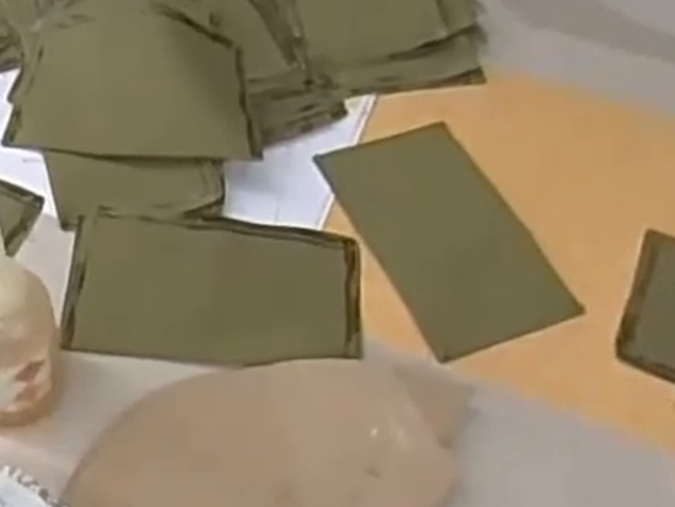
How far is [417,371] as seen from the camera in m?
0.682

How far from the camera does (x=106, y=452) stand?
0.625 meters

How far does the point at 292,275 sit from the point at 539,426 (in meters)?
0.174

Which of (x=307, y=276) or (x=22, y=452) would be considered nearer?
(x=22, y=452)

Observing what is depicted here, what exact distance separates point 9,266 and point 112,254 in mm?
164

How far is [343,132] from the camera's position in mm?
804

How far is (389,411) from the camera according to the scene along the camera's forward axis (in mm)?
656

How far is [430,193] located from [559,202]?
89 millimetres

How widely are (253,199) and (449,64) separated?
20.3 cm

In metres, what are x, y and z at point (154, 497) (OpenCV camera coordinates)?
(-0.106, 0.140, 0.619)

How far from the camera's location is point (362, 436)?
0.648 meters

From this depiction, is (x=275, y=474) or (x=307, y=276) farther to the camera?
(x=307, y=276)

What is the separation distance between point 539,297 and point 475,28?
22.9 cm

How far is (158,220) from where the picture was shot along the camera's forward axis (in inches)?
28.40

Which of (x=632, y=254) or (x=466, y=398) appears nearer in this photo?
(x=466, y=398)

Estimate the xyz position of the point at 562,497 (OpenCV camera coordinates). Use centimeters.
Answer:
(12.5, 13.9, 66.6)

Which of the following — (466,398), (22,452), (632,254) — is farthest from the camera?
(632,254)

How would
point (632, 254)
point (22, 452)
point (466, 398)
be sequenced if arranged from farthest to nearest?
point (632, 254) > point (466, 398) > point (22, 452)

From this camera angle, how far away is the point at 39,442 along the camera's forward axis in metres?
0.618

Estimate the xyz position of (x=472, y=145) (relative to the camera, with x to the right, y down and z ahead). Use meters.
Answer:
(0.096, -0.080, 0.815)

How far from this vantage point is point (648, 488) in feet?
2.242

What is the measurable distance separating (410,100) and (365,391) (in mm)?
262

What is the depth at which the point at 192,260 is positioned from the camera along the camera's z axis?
2.339ft
